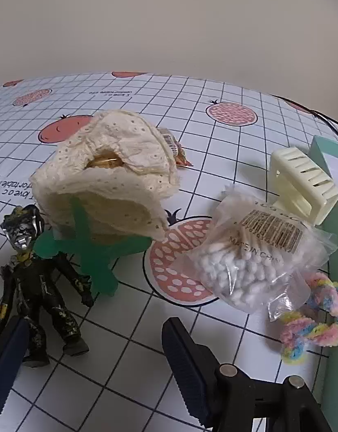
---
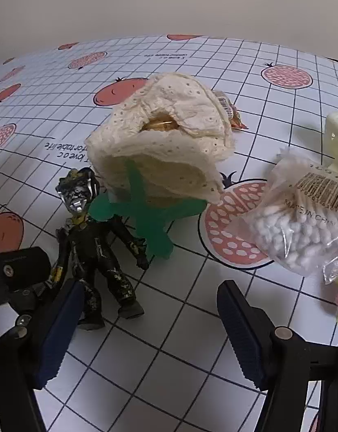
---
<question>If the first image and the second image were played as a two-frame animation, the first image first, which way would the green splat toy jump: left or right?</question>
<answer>right</answer>
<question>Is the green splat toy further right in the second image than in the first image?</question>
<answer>yes</answer>
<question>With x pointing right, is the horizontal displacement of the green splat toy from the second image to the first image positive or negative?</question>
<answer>negative</answer>
